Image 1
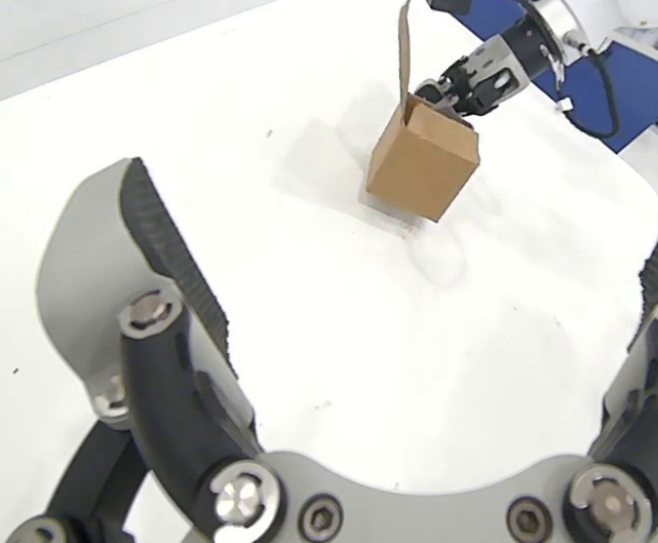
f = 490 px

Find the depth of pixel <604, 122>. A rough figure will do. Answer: About 723 millimeters.
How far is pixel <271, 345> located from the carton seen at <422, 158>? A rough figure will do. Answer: About 198 millimeters.
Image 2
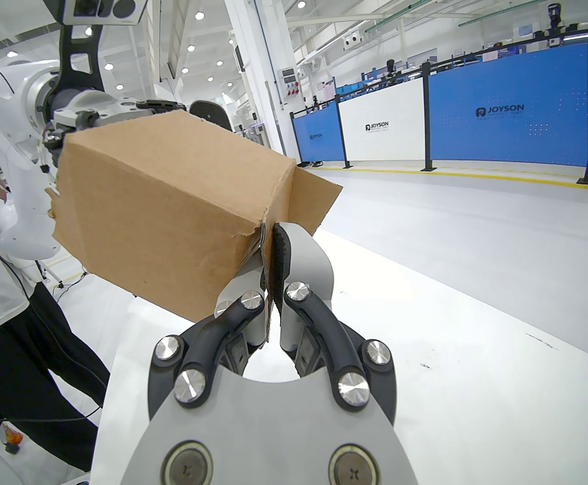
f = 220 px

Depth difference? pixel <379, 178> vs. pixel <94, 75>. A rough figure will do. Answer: About 2859 millimeters.
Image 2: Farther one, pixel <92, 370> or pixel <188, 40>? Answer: Pixel <188, 40>.
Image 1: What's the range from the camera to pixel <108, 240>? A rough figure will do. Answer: About 88 millimeters.
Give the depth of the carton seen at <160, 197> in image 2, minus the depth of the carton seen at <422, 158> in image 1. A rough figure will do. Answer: -337 millimeters.
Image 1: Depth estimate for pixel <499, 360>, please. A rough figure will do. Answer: About 464 millimeters.
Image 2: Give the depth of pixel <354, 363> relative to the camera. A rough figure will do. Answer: About 63 millimeters.
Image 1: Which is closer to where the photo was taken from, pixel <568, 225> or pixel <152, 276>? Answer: Pixel <152, 276>.
